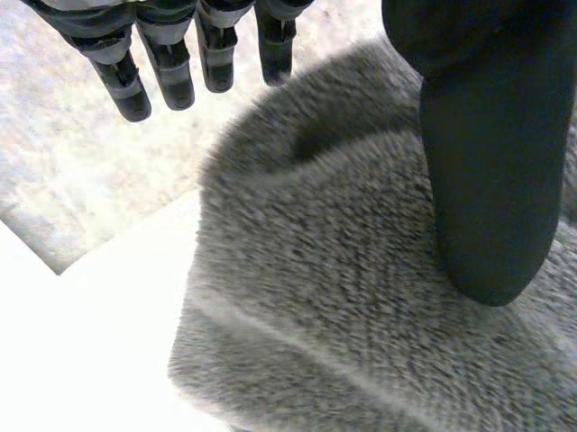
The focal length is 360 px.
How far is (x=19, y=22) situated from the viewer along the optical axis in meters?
0.518

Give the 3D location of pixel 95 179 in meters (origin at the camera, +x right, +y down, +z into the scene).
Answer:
(-0.340, -0.069, 0.616)

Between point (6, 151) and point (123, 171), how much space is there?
6.88 inches

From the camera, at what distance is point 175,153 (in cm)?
63.9

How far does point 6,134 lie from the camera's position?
0.558 metres

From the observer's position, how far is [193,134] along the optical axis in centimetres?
63.7

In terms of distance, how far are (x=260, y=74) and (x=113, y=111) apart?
26.0cm

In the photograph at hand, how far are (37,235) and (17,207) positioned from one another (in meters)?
0.056

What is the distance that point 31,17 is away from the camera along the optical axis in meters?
0.519

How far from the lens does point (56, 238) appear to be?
63.0 cm

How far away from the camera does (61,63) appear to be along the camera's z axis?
1.795ft

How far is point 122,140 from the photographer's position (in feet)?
1.994

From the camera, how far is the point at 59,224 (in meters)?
0.624

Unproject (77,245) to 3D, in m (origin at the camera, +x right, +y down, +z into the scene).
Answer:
(-0.387, 0.048, 0.644)

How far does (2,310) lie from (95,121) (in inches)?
12.45

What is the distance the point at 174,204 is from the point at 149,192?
51 mm

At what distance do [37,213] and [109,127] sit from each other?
19.8cm

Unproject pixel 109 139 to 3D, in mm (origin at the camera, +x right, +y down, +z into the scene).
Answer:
(-307, -137, 601)
